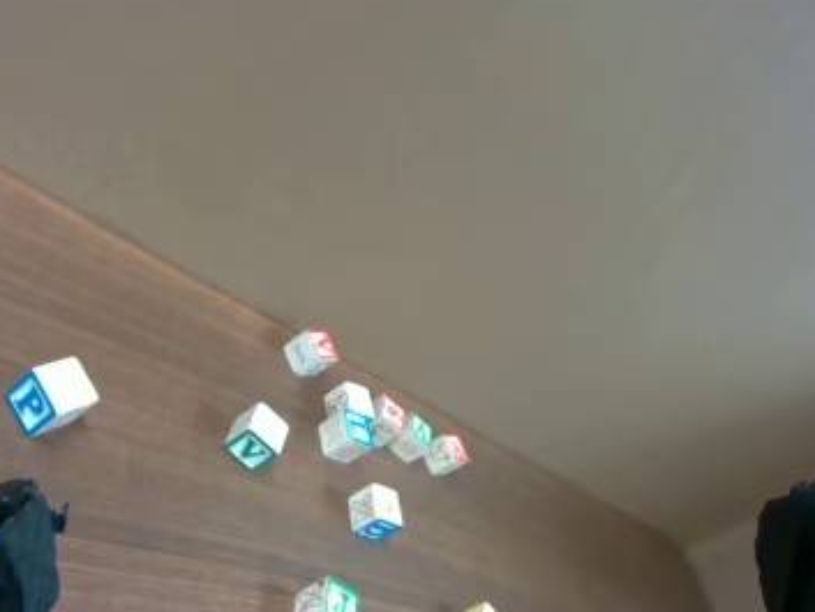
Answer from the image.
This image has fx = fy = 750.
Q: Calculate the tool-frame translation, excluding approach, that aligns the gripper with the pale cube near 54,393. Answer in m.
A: Left by 0.199 metres / down by 0.173 metres.
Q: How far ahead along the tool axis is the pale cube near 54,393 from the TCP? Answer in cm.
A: Around 25.8 centimetres.
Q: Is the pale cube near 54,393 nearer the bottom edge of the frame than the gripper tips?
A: No.
